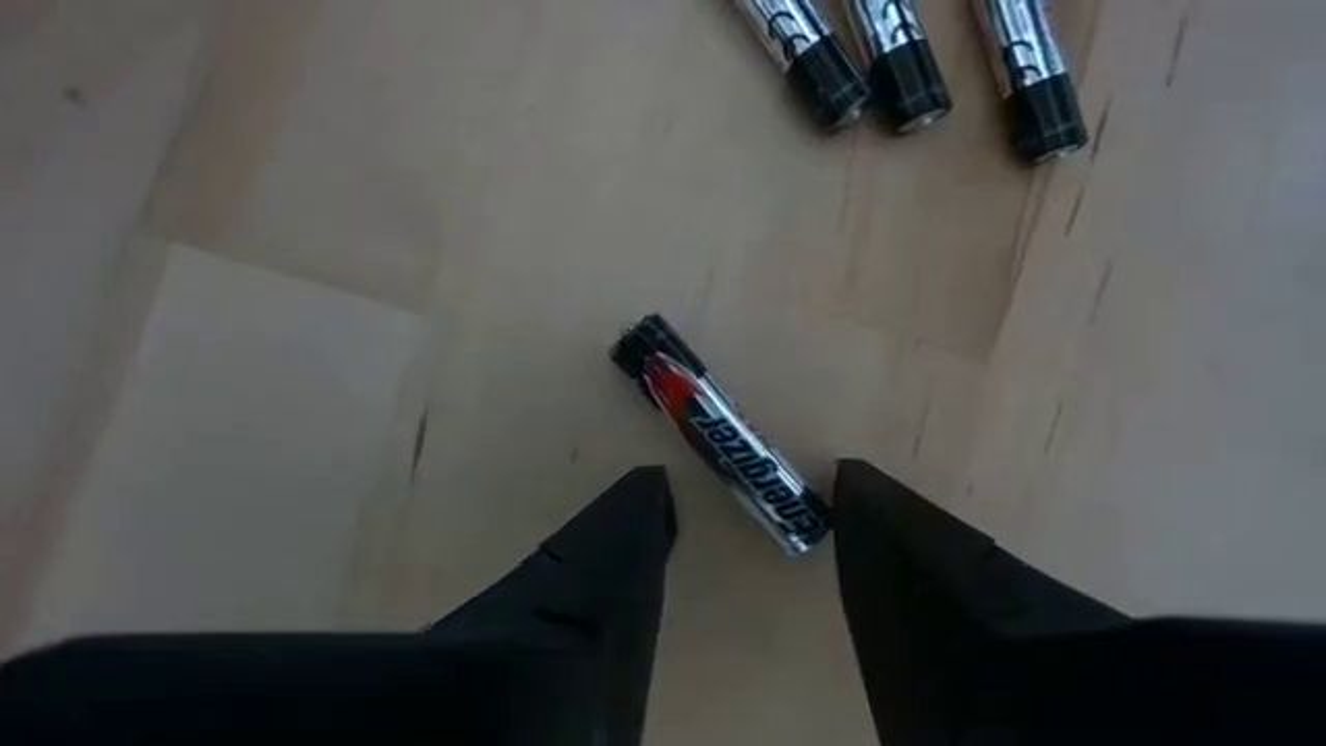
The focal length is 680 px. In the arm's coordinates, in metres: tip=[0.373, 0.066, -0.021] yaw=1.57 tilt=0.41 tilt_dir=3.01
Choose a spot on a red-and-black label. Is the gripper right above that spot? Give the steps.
Red-and-black label: at (722, 440)
Spot straight below the gripper: (734, 489)
Gap right in the picture: about -0.004 m
Gap up in the picture: about 0.009 m
Picture right, in the arm's axes = (cos(yaw), sin(yaw)) = (cos(1.57), sin(1.57)) = (0.001, 1.000)
Picture up, in the arm's axes = (-sin(yaw), cos(yaw)) = (-1.000, 0.001)
Move = gap right * picture right + gap up * picture up = -0.004 * (0.001, 1.000) + 0.009 * (-1.000, 0.001) = (-0.009, -0.004) m
Target = tip + move = (0.373, 0.066) + (-0.009, -0.004) = (0.364, 0.062) m
Length of the move = sqrt((-0.009)^2 + (-0.004)^2) = 0.010 m
Lined up (within 0.02 m)? 0.010 < 0.02, so yes
